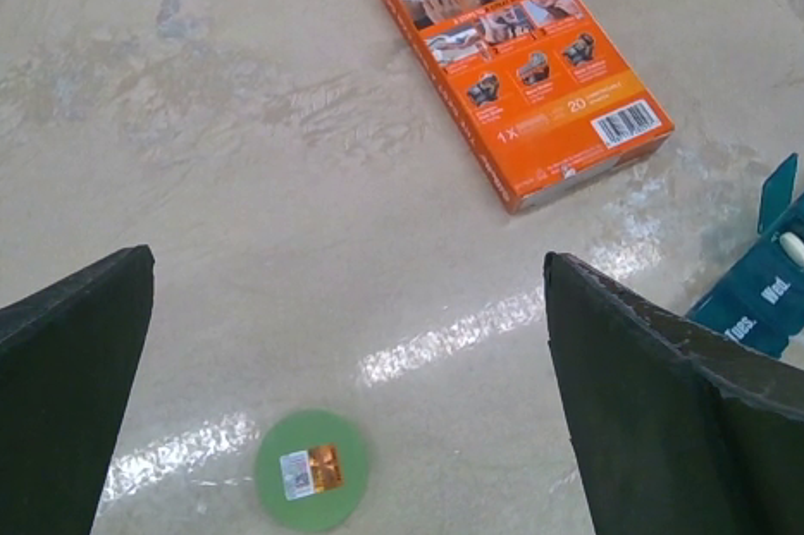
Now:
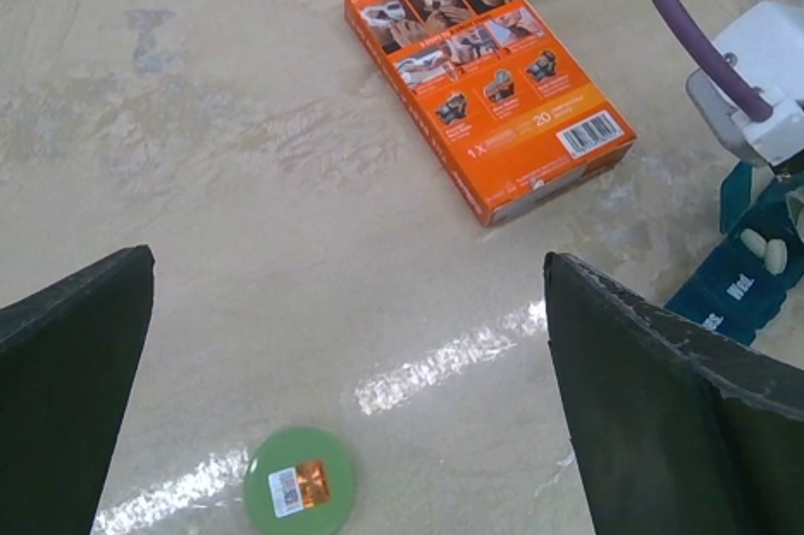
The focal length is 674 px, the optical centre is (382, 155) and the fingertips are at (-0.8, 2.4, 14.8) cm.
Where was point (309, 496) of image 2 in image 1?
[320, 480]
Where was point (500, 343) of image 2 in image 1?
[521, 334]
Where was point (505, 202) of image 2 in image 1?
[534, 189]
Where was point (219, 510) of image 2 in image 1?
[228, 488]
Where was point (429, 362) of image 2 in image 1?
[448, 350]
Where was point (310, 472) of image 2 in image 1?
[322, 456]
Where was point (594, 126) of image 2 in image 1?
[631, 115]
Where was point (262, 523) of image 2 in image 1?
[272, 505]
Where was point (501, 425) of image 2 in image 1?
[519, 419]
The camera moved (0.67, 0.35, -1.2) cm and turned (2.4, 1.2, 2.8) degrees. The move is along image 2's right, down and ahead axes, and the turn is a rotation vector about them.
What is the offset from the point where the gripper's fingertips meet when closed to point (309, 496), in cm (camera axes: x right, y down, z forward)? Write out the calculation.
Match in image 1: (320, 480)
Lens distortion: small
Corrected for the turn = (320, 480) rotated by (-2.4, -1.2, -2.8) degrees = (321, 519)
Disparity in y = 519 − 496 = 23 px
Pixels from centre = 519 − 155 = 364 px
Depth = (focal length × move down − pixels from centre × move ahead) ÷ disparity = (674 × 0.35 − 364 × (-1.2)) ÷ 23 = (235.9 − (-436.8)) ÷ 23 = 672.7 ÷ 23 = 29.2 cm
Right of the camera ≈ -3.2 cm
Down from the camera ≈ 14.9 cm
Offset = (right, down, depth) − fingertips = (-3.2, 14.9, 29.2) − (-0.8, 2.4, 14.8) = (-2.4, 12.5, 14.4) cm
Would closing now pinch that exact spot? no
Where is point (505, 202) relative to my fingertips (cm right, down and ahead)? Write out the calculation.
Match in image 1: (534, 189)
Lens distortion: small
Corrected for the turn = (534, 189) rotated by (-2.4, -1.2, -2.8) degrees = (522, 210)
Disparity in x = 522 − 505 = 17 px
Pixels from centre = 522 − 382 = 140 px
Depth = (focal length × move right − pixels from centre × move ahead) ÷ disparity = (674 × 0.67 − 140 × (-1.2)) ÷ 17 = (451.58 − (-168)) ÷ 17 = 619.58 ÷ 17 = 36.4 cm
Right of the camera = (x − centre x) × depth ÷ focal length = (505 − 382) × 36.4 ÷ 674 = 6.6 cm
Down from the camera = (y − centre y) × depth ÷ focal length = (202 − 155) × 36.4 ÷ 674 = 2.5 cm
Offset = (right, down, depth) − fingertips = (6.6, 2.5, 36.4) − (-0.8, 2.4, 14.8) = (7.4, 0.1, 21.6) cm
Would closing now pinch that exact spot? no
